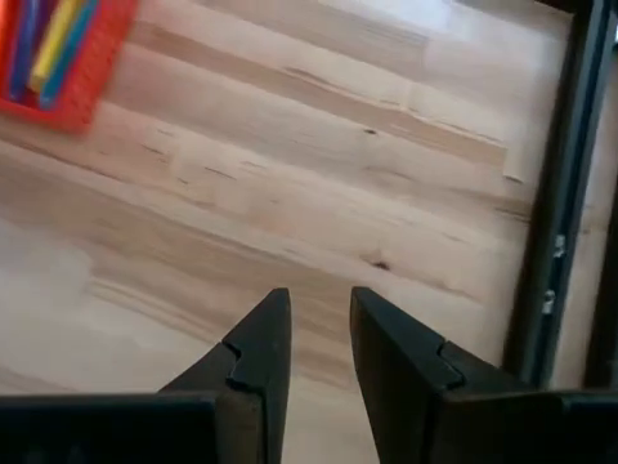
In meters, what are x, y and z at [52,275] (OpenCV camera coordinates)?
(-0.153, 0.026, 0.239)

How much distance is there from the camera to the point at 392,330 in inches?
3.15

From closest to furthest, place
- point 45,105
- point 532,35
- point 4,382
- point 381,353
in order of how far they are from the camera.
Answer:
point 381,353 → point 4,382 → point 45,105 → point 532,35

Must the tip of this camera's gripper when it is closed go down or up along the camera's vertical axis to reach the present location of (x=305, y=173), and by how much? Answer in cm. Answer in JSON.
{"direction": "up", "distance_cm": 5.7}

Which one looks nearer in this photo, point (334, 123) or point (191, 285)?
point (191, 285)

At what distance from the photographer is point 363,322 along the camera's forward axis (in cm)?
9.0

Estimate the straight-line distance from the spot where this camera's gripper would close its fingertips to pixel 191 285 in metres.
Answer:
0.16

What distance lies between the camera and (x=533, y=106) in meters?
0.31

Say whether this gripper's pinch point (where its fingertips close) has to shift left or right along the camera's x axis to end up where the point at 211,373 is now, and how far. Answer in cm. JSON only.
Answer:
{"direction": "left", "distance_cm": 1.9}

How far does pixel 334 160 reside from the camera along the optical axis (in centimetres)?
27.8

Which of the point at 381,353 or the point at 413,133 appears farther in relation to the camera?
the point at 413,133

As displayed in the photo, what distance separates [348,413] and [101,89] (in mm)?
253

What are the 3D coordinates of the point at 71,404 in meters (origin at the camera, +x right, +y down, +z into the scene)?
(-0.020, 0.015, 0.034)

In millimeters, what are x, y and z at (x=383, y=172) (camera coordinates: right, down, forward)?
(49, -40, 282)

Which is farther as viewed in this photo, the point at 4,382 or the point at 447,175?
the point at 447,175

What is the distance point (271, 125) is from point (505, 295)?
0.621 ft

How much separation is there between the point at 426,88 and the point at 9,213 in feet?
0.93

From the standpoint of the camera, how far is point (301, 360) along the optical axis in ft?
0.83

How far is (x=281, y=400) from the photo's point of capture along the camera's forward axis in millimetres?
84

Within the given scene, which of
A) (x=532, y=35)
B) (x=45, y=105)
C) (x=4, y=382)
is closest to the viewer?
(x=4, y=382)

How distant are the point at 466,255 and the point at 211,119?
18.9 cm

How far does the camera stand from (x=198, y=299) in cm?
25.0

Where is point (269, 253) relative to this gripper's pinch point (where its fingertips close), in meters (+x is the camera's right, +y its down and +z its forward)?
(-0.029, -0.006, 0.152)

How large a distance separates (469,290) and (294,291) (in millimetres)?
114

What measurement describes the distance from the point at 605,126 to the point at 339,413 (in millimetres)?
273

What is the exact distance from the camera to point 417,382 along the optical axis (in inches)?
2.56

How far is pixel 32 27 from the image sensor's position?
25.2 cm
